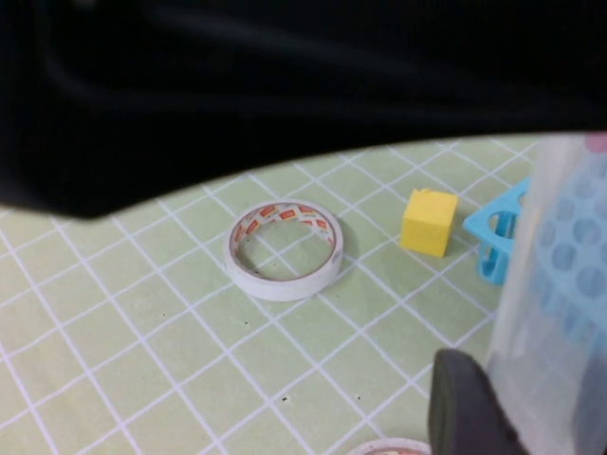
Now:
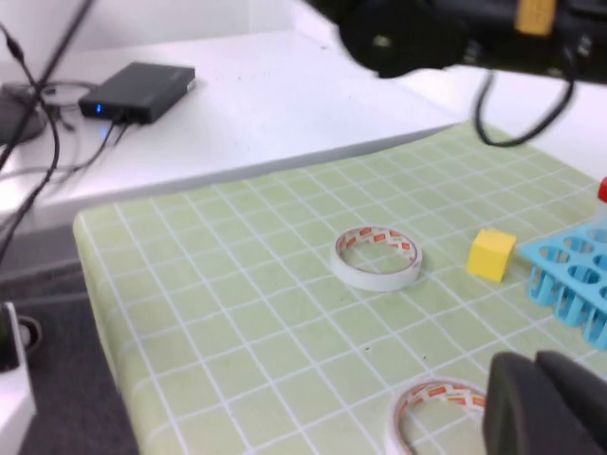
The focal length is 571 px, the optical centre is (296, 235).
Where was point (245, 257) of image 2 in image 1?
[113, 275]
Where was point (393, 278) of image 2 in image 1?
[308, 281]
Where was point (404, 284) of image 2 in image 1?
[324, 284]
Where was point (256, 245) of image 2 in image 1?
[128, 254]
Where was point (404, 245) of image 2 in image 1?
[319, 222]
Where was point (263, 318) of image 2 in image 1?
[142, 376]
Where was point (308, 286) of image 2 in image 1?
[201, 309]
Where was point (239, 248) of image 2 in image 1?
[104, 263]
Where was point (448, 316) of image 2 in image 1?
[383, 323]
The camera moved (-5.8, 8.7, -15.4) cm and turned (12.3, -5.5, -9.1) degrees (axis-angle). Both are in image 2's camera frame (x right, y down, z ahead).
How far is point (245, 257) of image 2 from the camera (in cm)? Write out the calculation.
Match in image 1: (113, 275)
Lens distortion: small
With the camera's turn undone = (113, 275) rotated by (-12.3, 5.5, 9.1) degrees = (153, 373)
Parallax in y = 373 - 257 = 116 px
Pixels from centre = 373 - 235 = 138 px
Depth = (focal length * move down - pixels from centre * move ahead) / parallax = (571 * 8.7 - 138 * (-15.4)) / 116 = (4967.7 - (-2125.2)) / 116 = 7092.9 / 116 = 61.1 cm
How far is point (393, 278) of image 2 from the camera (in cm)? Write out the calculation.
Match in image 1: (308, 281)
Lens distortion: small
With the camera's turn undone = (308, 281) rotated by (-12.3, 5.5, 9.1) degrees = (347, 415)
Parallax in y = 415 - 278 = 137 px
Pixels from centre = 415 - 235 = 180 px
Depth = (focal length * move down - pixels from centre * move ahead) / parallax = (571 * 8.7 - 180 * (-15.4)) / 137 = (4967.7 - (-2772)) / 137 = 7739.7 / 137 = 56.5 cm
